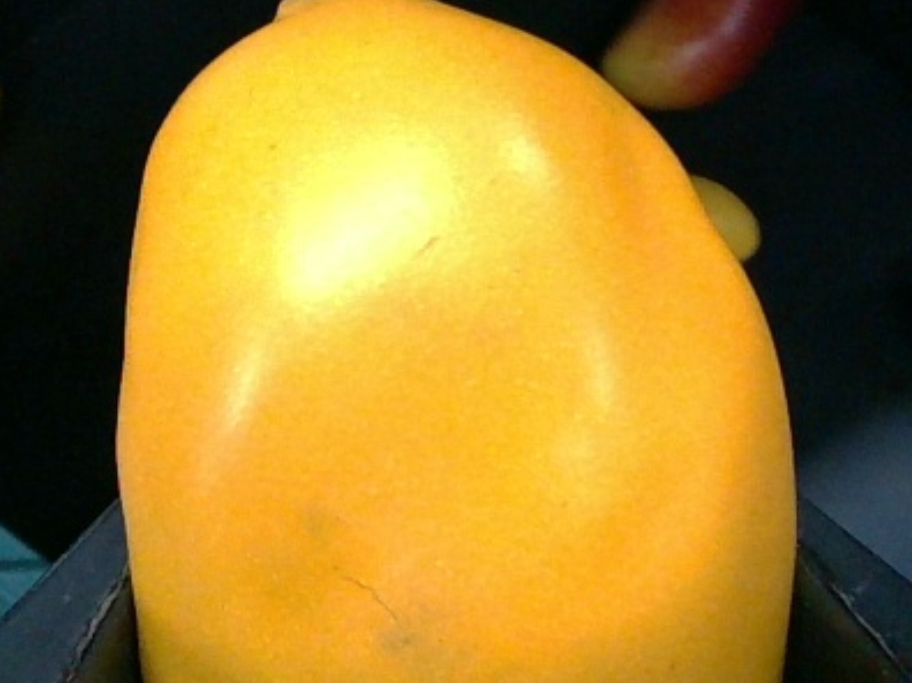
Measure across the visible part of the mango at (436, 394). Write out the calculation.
Real size ≈ 5.4 cm
Endpoints: (121, 394), (783, 394)
Size in pixels = 783 - 121 = 662 px
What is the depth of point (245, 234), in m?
0.068
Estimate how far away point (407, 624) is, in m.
0.064
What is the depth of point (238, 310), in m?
0.067
